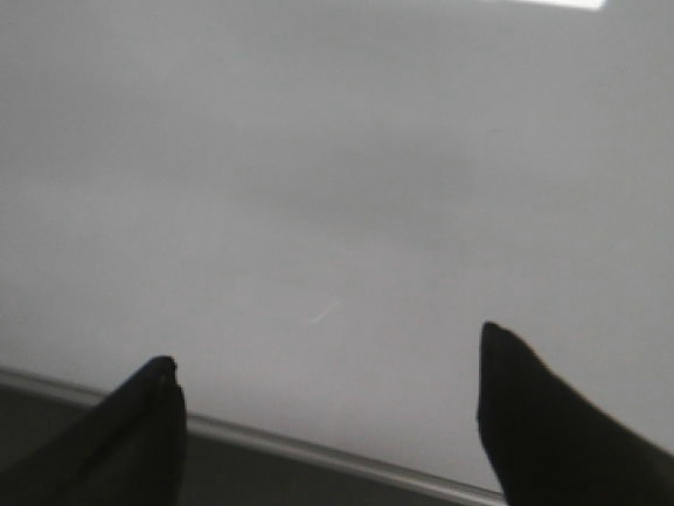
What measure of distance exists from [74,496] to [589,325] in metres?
0.33

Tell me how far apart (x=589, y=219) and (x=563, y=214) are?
0.01m

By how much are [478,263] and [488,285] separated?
16 mm

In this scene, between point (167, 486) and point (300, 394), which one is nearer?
point (167, 486)

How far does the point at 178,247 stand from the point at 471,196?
0.19m

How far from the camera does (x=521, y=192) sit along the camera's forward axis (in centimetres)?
31.7

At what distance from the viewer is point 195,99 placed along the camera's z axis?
0.33 metres

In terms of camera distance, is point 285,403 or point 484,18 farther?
point 285,403

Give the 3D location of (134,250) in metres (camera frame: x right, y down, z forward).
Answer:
(-0.135, -0.002, 0.383)

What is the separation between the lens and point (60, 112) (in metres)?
0.35

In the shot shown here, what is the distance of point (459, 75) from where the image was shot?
0.975 feet

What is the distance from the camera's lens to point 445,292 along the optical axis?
35.1 centimetres

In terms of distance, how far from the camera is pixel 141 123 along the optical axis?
0.34 meters

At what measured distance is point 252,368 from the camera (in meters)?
0.41

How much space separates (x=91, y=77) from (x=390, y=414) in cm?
28.8

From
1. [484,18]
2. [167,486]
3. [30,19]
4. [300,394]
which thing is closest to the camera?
[167,486]

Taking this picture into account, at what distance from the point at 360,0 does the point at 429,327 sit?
0.20 meters

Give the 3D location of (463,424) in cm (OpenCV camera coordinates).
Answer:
(8.4, 11.5, 39.3)

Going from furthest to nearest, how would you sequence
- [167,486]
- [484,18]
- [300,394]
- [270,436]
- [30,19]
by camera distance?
[270,436] → [300,394] → [30,19] → [484,18] → [167,486]

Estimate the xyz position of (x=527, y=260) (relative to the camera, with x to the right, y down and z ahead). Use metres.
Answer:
(0.109, 0.004, 0.333)

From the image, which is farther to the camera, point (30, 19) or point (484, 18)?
point (30, 19)

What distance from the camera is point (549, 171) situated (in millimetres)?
310

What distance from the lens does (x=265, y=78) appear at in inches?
12.43
